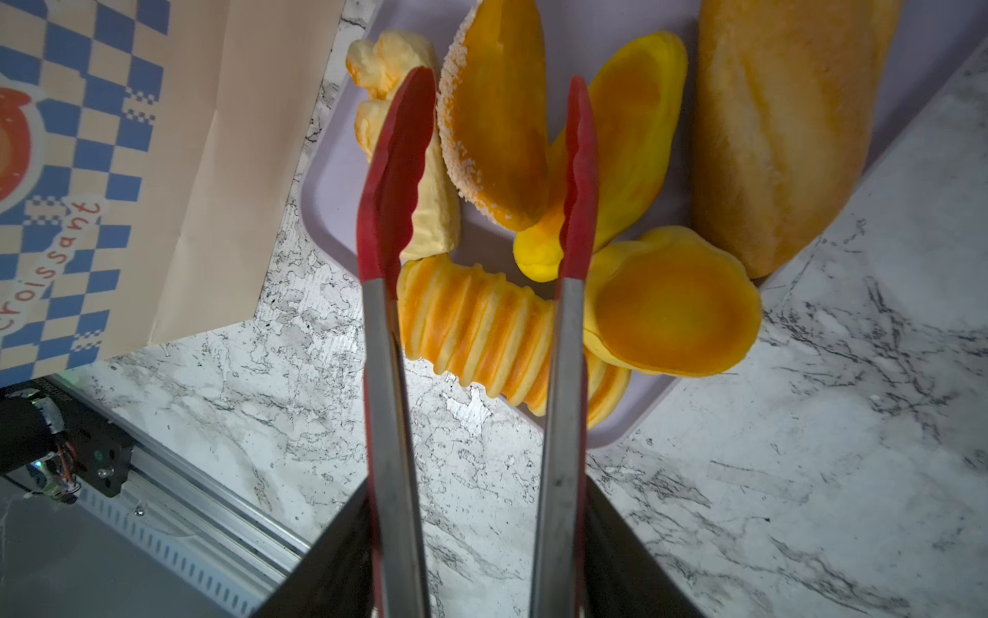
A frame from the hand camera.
How far is the long loaf @ x=791, y=134 laterally from where the fingertips are? No need to be exact.
Right 5 inches

What is the forward (approach-axis) distance from the jaw tips to the sugar-crusted bun @ x=497, y=117? No need to be exact.
4 inches

What planar move lines the claw up with the sugar-crusted bun @ x=497, y=117, no forward motion? No need to be exact.
Right 0 inches, up 3 inches

What's the camera depth reading for the ribbed roll @ x=476, y=331? No need to be exact.
7 inches

